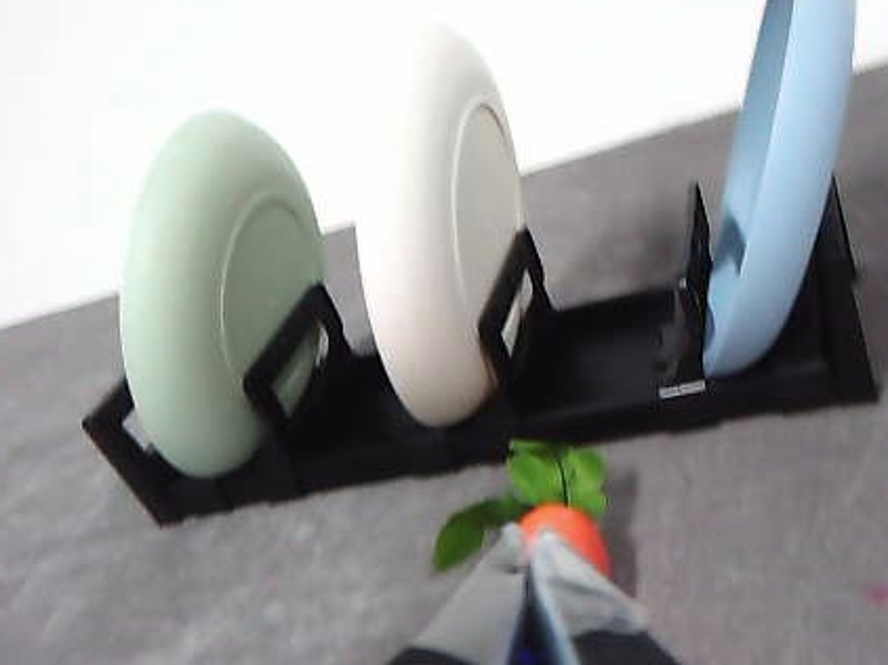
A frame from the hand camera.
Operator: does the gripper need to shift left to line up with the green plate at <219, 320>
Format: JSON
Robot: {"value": true}
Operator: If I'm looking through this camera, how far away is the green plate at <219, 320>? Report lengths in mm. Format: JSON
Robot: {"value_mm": 463}
